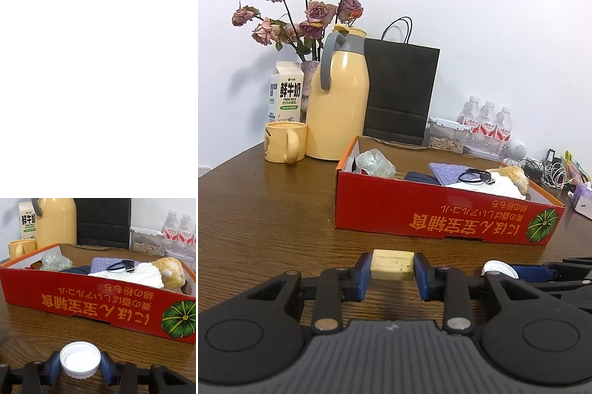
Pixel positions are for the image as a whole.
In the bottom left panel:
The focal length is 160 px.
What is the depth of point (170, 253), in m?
0.45
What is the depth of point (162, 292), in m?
0.16
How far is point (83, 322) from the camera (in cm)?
22.6
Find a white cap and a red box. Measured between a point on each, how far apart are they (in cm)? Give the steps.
White cap: at (80, 361), depth ~ 13.1 cm
Red box: at (101, 308), depth ~ 20.6 cm
Difference in the image plane ~ 5.6 cm
Depth difference = 20.6 - 13.1 = 7.5 cm
Distance = sqrt(difference in the image plane**2 + depth difference**2) = sqrt(5.6**2 + 7.5**2) = 9.4 cm
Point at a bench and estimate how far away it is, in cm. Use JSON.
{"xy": [16, 345], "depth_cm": 18.8}
